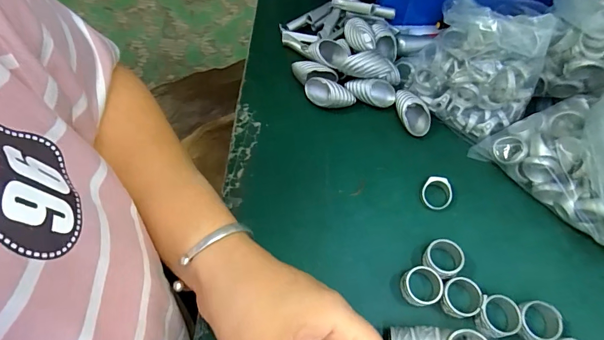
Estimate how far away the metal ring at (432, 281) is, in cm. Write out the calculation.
Edge pixels: (399, 286), (443, 286)
True span: about 3.3 cm
Apparent span = 443 - 399 = 44 px
Focal length: about 370 px
Distance from the camera = focal length * true span / apparent span = 370 * 3.3 / 44 = 27.8 cm
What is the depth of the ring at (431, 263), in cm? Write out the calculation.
Edge pixels: (427, 245), (461, 270)
True span: about 3.2 cm
Apparent span = sqrt((461 - 427)^2 + (270 - 245)^2) = 42 px
Distance from the camera = focal length * true span / apparent span = 370 * 3.2 / 42 = 28.2 cm
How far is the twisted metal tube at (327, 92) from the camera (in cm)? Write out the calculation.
Edge pixels: (304, 85), (355, 102)
True span: about 5.2 cm
Apparent span = sqrt((355 - 304)^2 + (102 - 85)^2) = 54 px
Distance from the camera = focal length * true span / apparent span = 370 * 5.2 / 54 = 35.6 cm
